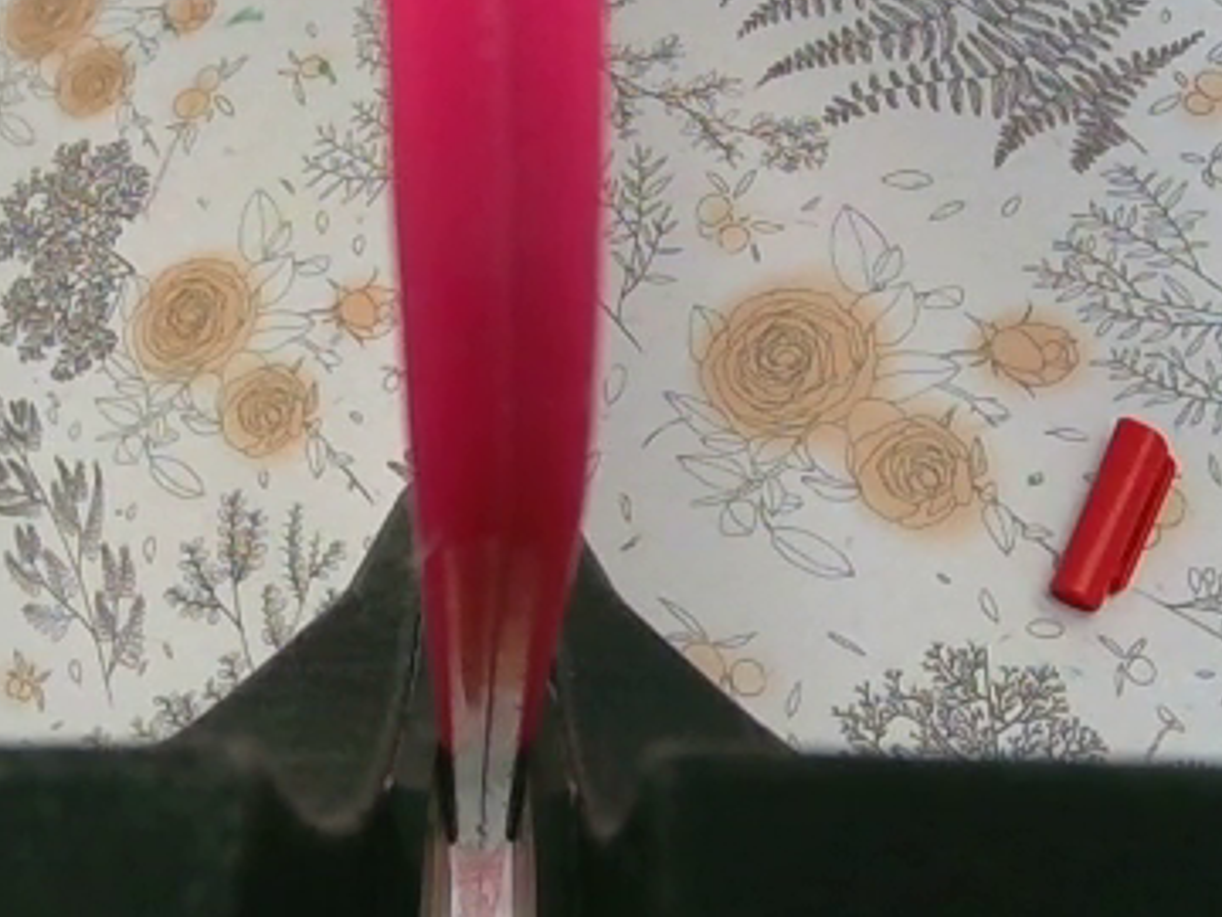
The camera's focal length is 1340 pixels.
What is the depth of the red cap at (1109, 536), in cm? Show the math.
Physical span ≈ 4.2 cm
Opposite edges: (1079, 609), (1153, 434)
Span in the image = √((1153 - 1079)² + (609 - 434)²) = 190 px
Depth = focal length × physical span / span in the image = 1340 × 4.2 / 190 = 29.6 cm
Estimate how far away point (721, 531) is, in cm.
31.5
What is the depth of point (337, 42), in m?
0.415
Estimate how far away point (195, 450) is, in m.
0.369
